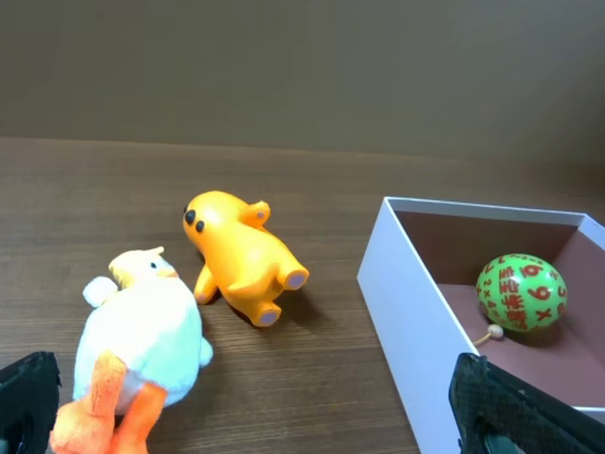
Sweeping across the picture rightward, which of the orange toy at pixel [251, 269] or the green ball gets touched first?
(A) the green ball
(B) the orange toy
B
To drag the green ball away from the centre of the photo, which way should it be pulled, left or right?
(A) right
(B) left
A
